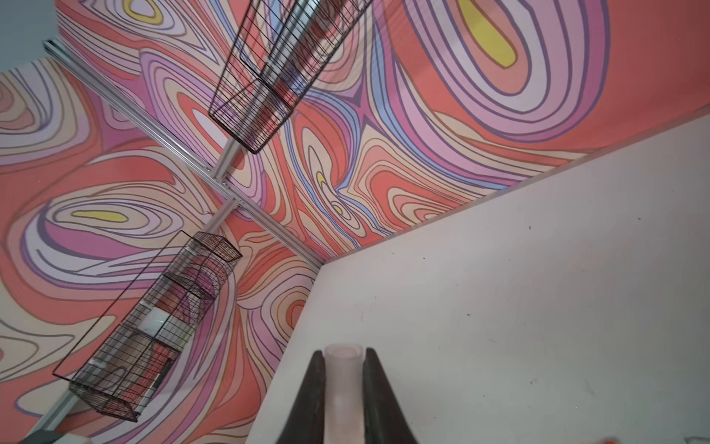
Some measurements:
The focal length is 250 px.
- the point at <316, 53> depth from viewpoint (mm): 465
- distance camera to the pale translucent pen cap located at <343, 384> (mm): 75
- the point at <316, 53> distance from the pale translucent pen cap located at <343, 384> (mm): 519
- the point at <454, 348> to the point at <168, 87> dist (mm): 849
